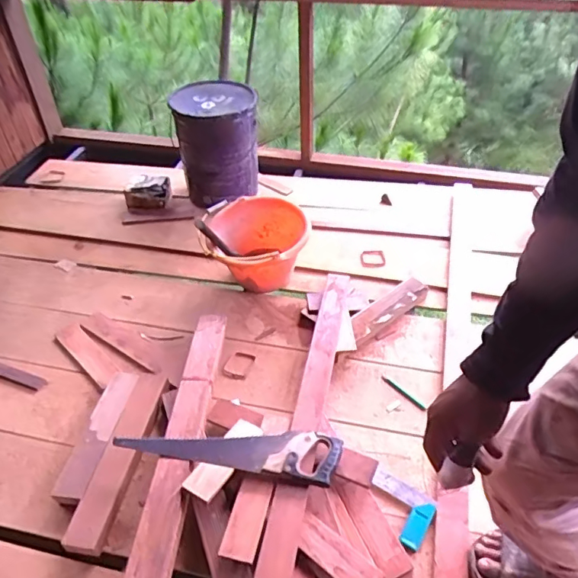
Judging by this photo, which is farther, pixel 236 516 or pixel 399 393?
pixel 399 393

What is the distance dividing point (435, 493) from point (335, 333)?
0.461 m

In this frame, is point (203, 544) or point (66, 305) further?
point (66, 305)

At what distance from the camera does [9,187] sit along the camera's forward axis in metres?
1.971

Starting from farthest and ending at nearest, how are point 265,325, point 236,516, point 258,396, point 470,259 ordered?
1. point 470,259
2. point 265,325
3. point 258,396
4. point 236,516

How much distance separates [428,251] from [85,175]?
137.8 centimetres

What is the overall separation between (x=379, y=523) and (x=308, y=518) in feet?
0.520

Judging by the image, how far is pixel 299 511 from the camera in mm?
987

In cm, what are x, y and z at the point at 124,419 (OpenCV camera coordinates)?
(-38.9, 31.0, 117.1)

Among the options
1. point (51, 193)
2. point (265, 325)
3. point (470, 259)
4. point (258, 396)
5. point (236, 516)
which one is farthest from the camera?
point (51, 193)

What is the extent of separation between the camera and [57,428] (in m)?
1.224

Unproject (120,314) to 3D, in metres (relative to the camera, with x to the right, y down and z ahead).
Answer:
(-0.505, 0.077, 1.487)

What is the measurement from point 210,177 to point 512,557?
1.374m

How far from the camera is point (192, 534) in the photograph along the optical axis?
3.324 feet

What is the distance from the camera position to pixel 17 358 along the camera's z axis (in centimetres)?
135.8

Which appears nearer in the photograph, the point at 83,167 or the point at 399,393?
the point at 399,393

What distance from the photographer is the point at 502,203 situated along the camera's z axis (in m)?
1.870

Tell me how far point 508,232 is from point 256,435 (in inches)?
46.65

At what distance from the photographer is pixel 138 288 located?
1563 mm

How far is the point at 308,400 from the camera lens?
1.168 m

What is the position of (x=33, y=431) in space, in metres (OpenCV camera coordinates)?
(-0.631, 0.351, 1.219)

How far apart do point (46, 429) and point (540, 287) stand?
46.40 inches

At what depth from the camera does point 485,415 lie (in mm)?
490
